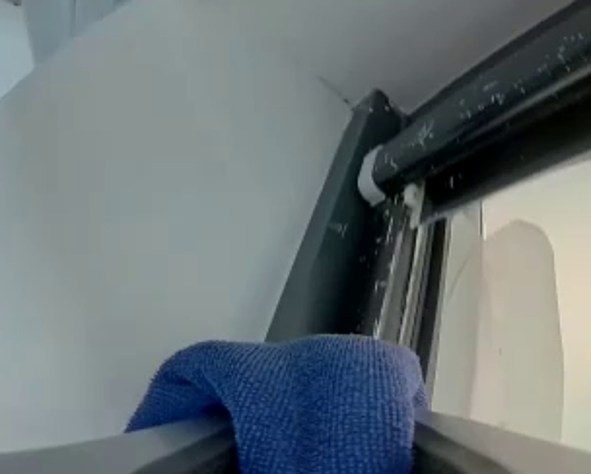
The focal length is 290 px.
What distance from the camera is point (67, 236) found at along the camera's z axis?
151 millimetres

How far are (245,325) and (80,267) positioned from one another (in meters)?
0.107

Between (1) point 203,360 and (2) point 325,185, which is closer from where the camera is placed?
(1) point 203,360

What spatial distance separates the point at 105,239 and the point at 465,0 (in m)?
0.317

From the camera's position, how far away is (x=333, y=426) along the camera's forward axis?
0.069m

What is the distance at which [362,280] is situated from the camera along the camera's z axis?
0.596ft

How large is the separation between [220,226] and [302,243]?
62 millimetres

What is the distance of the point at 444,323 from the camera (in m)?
0.157

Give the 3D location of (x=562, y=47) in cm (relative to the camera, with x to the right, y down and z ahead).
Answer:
(11.7, -8.9, 8.9)

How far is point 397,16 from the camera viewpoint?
216 mm

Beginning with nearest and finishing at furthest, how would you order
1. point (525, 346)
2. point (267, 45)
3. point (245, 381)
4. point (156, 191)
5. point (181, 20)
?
point (245, 381), point (525, 346), point (156, 191), point (181, 20), point (267, 45)

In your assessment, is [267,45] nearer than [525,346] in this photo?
No

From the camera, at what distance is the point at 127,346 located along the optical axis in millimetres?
151

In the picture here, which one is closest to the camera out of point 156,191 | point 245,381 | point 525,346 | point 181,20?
point 245,381

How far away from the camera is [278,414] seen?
0.072 metres

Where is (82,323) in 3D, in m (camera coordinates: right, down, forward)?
(-0.120, 0.046, 0.143)

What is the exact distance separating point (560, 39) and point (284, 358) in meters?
0.178

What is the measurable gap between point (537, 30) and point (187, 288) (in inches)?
13.00

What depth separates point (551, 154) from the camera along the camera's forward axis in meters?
0.103

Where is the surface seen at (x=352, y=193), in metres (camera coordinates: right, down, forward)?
(0.042, -0.032, 0.212)

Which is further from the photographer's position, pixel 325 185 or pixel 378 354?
pixel 325 185

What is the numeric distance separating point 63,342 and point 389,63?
338 mm

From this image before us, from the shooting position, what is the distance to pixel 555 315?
0.409 feet
